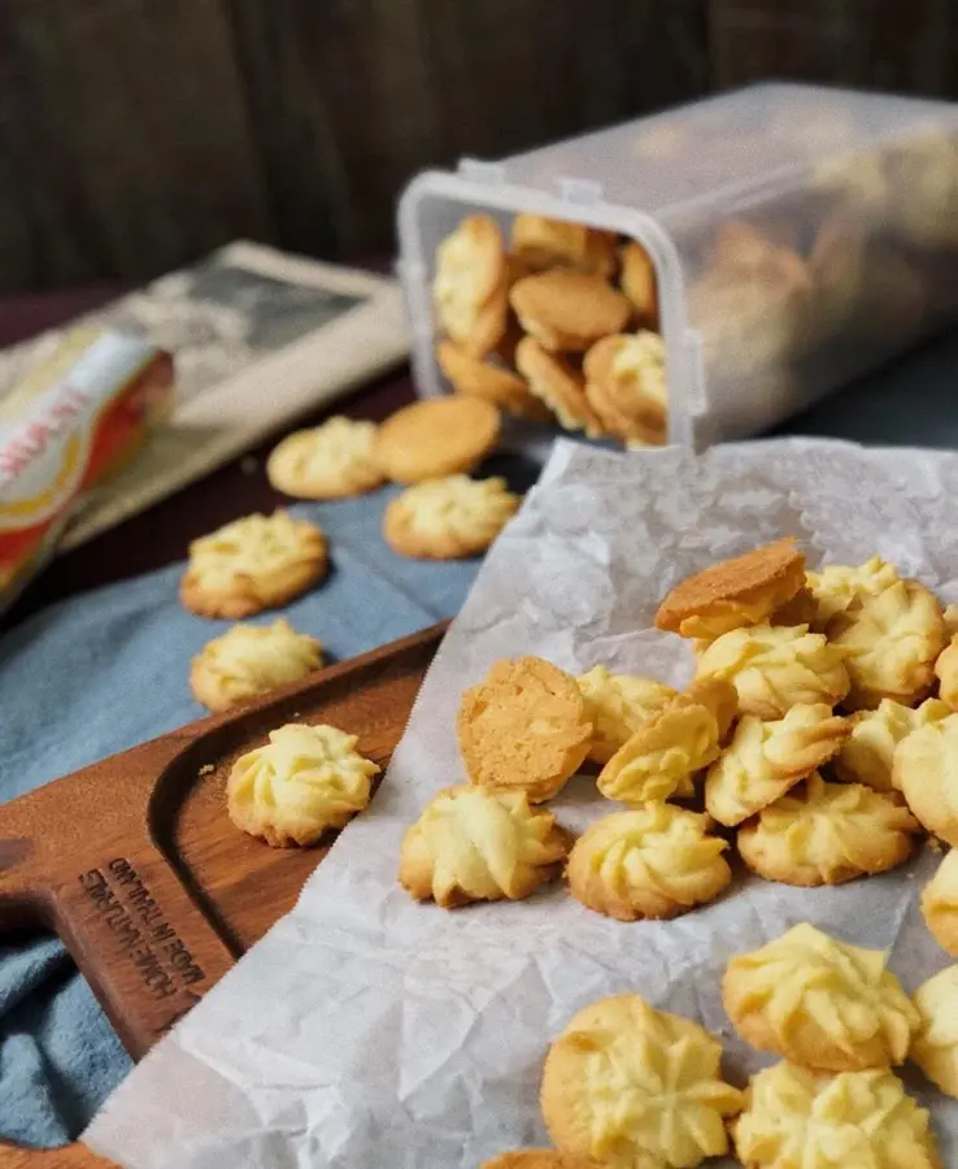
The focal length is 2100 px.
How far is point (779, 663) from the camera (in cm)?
49.0
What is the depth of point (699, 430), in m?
0.617
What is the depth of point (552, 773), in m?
0.484
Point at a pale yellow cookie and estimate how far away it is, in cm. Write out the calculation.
Pixel: (818, 1003)
Edges: (724, 974), (914, 1029)
Apparent size = √((914 - 724)² + (1029 - 974)²) = 198 px
True size ≈ 4.0 cm
Depth = focal length × true size / apparent size = 2100 × 4.0 / 198 = 42.4 cm
